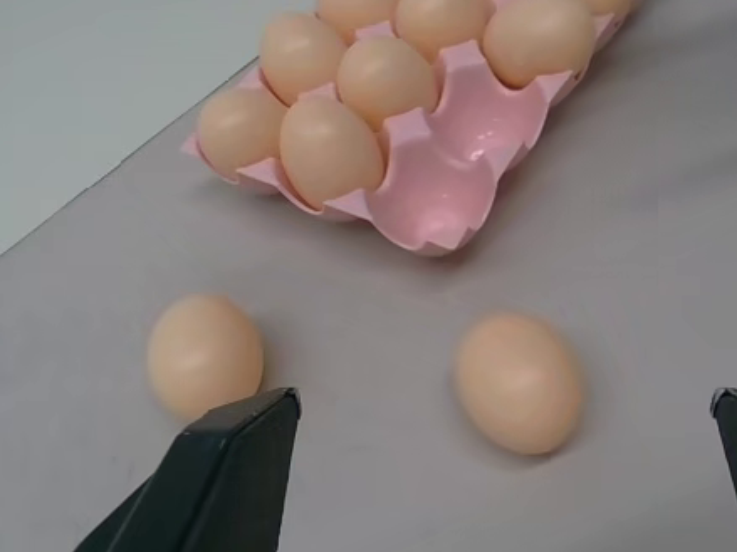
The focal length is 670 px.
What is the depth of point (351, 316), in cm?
26.1
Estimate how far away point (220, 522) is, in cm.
7.0
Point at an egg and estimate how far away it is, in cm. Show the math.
Pixel: (519, 383)
Edge pixels: (518, 314), (518, 452)
Span in pixels = 452 - 314 = 138 px
True span: about 4.4 cm
Depth = focal length * true span / span in pixels = 670 * 4.4 / 138 = 21.4 cm
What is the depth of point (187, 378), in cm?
22.0
